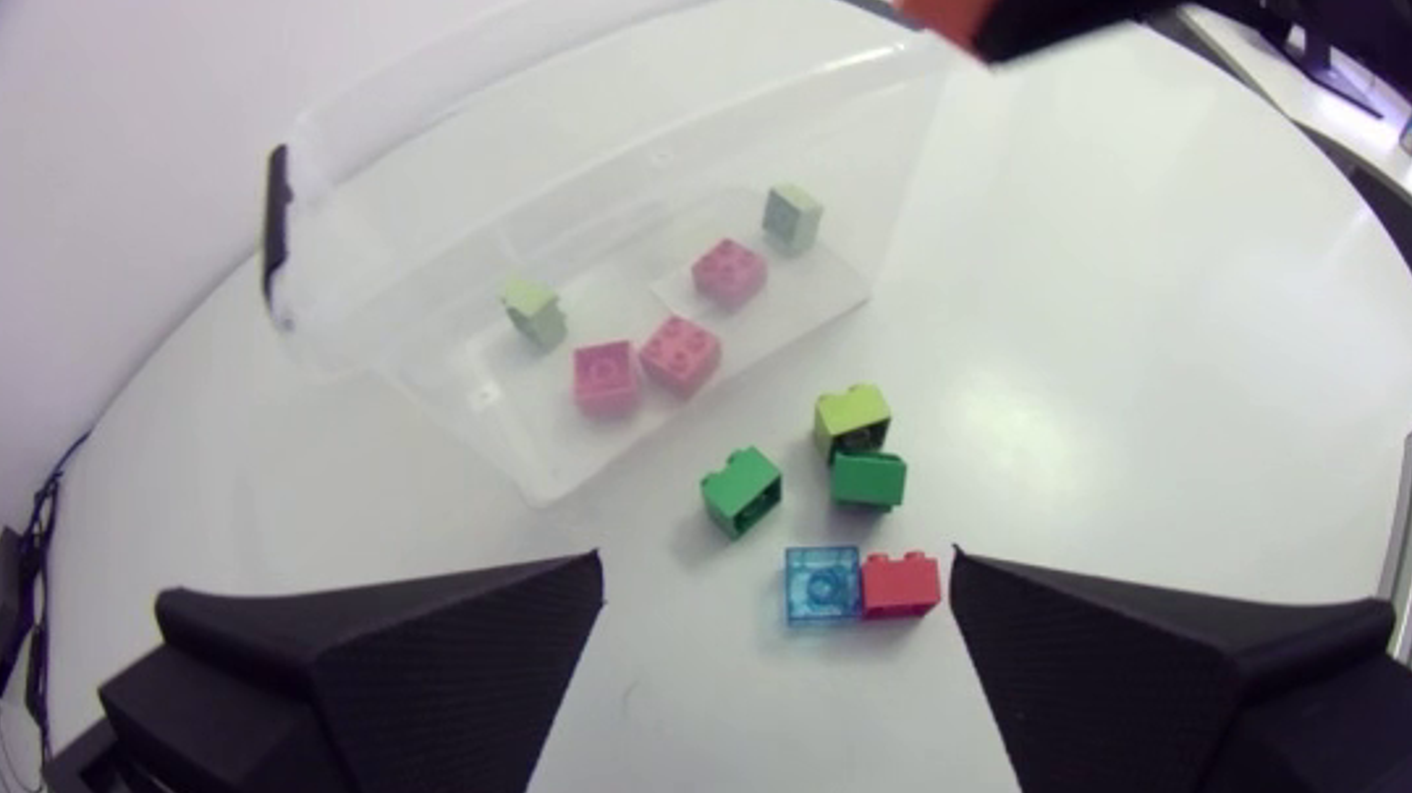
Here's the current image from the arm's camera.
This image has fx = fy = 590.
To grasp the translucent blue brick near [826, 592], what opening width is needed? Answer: 3.0 centimetres
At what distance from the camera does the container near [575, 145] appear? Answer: 30.0 centimetres
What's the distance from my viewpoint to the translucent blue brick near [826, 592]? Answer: 24.1 centimetres
